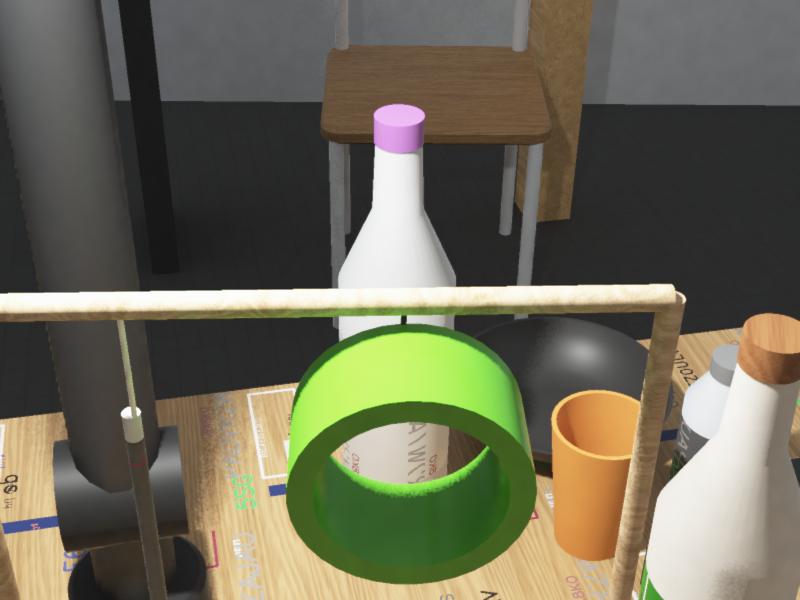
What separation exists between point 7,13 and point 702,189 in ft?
8.681

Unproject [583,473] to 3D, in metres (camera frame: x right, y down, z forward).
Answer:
(0.118, 0.112, 0.758)

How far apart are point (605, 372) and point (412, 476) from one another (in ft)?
0.748

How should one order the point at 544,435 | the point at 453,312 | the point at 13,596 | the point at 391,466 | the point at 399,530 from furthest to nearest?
1. the point at 544,435
2. the point at 391,466
3. the point at 13,596
4. the point at 399,530
5. the point at 453,312

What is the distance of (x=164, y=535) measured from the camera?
27.35 inches

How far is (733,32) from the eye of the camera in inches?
128.83

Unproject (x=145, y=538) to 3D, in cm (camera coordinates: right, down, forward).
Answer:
(-11.3, 10.6, 52.2)

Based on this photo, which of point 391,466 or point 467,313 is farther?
point 391,466

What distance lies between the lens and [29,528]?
829 mm

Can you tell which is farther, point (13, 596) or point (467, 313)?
point (13, 596)

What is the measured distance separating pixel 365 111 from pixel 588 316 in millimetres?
661

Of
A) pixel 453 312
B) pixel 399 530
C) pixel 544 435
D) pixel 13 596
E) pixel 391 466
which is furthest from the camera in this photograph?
pixel 544 435

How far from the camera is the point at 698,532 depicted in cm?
55.9

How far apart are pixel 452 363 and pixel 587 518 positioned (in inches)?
14.65

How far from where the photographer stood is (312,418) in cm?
44.3

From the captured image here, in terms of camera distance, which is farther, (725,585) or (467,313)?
(725,585)

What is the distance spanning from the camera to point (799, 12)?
3.242 m

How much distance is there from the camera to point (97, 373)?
624mm

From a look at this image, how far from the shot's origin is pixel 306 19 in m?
3.237

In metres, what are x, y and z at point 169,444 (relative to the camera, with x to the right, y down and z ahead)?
(-0.135, 0.085, 0.691)

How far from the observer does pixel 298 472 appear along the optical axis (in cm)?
44.2

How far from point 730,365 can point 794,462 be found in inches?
5.80

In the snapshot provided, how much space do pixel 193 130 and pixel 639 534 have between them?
2828 millimetres
